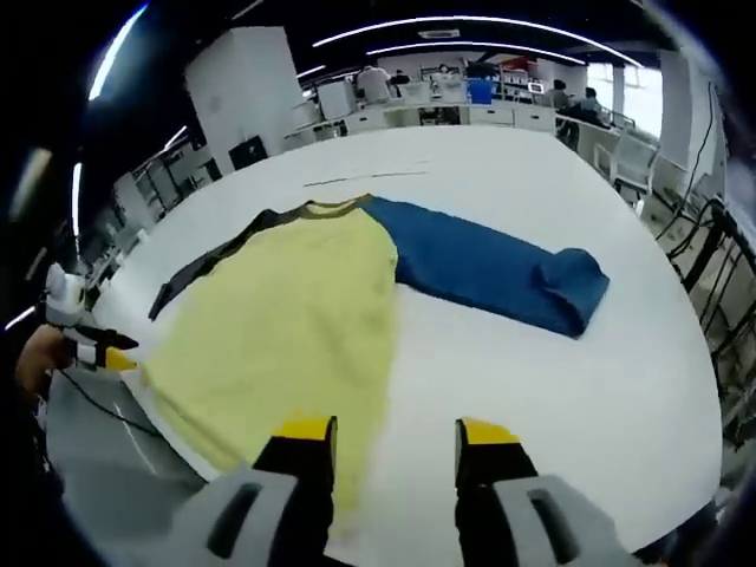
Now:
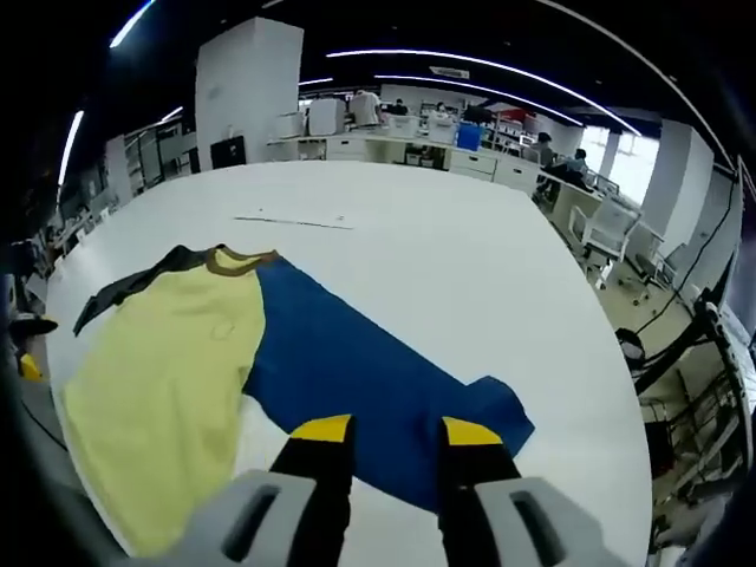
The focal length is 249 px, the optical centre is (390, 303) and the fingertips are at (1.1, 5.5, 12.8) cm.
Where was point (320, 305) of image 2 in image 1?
[430, 218]
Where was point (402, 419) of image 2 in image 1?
[520, 275]
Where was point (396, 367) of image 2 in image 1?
[504, 246]
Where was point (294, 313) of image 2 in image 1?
[412, 226]
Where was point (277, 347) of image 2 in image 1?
[409, 246]
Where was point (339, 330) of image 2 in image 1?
[453, 229]
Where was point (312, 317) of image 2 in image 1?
[428, 226]
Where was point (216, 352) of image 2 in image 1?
[352, 262]
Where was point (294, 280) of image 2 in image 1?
[398, 207]
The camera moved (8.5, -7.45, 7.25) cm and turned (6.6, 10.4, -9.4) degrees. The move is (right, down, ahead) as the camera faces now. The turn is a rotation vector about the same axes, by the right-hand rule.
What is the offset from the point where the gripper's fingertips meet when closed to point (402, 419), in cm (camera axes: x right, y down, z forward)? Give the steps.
Match in image 1: (520, 275)
Lens distortion: too large to triangulate
Estimated depth ~ 18.2 cm
Right of the camera ~ 0.9 cm
Down from the camera ~ 9.2 cm
From the fingertips = (right, down, depth) - fingertips = (0.9, 9.2, 18.2) - (1.1, 5.5, 12.8) = (-0.2, 3.7, 5.4) cm
Would the fingertips close on that exact spot? no
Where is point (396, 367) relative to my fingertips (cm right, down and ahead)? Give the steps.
Match in image 1: (504, 246)
Lens distortion: too large to triangulate
Estimated depth ~ 21.8 cm
Right of the camera ~ 0.5 cm
Down from the camera ~ 5.8 cm
From the fingertips = (right, down, depth) - fingertips = (0.5, 5.8, 21.8) - (1.1, 5.5, 12.8) = (-0.6, 0.3, 9.0) cm
Would the fingertips close on that exact spot? no
